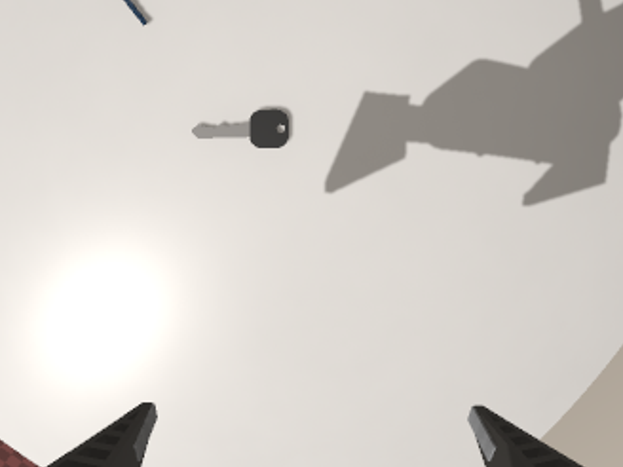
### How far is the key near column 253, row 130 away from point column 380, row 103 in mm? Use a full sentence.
distance from the key near column 253, row 130 to point column 380, row 103 is roughly 63 millimetres

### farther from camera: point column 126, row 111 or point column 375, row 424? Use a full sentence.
Of point column 126, row 111 and point column 375, row 424, the camera is farther from point column 375, row 424.

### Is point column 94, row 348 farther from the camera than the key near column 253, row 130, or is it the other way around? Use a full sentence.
Between point column 94, row 348 and the key near column 253, row 130, the object deeper in the scene is point column 94, row 348.

